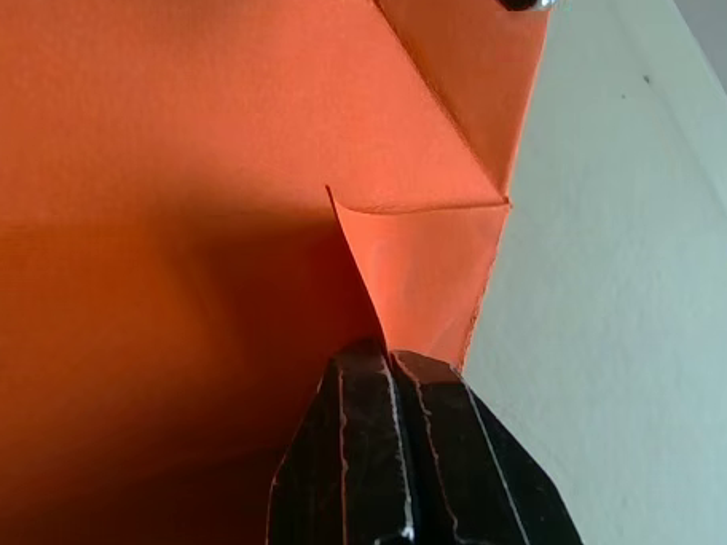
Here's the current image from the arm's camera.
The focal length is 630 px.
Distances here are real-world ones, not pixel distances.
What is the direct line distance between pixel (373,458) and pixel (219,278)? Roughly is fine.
Approximately 0.04m
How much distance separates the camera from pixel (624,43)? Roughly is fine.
Approximately 0.21m
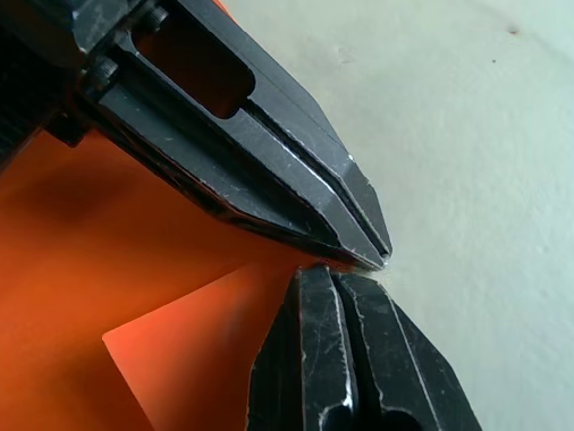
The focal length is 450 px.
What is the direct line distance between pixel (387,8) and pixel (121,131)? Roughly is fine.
Approximately 0.12m
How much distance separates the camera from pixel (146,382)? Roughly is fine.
Approximately 0.09m
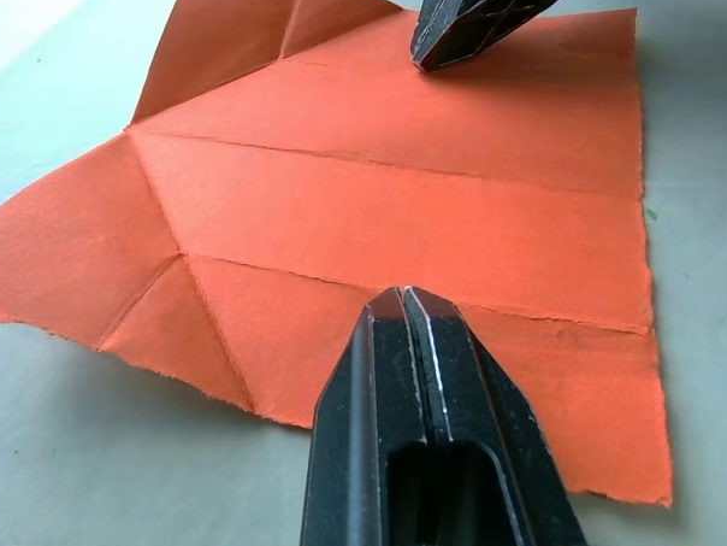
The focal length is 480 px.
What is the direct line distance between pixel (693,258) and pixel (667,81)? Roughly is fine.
Approximately 0.07m
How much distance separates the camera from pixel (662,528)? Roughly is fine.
Approximately 0.08m
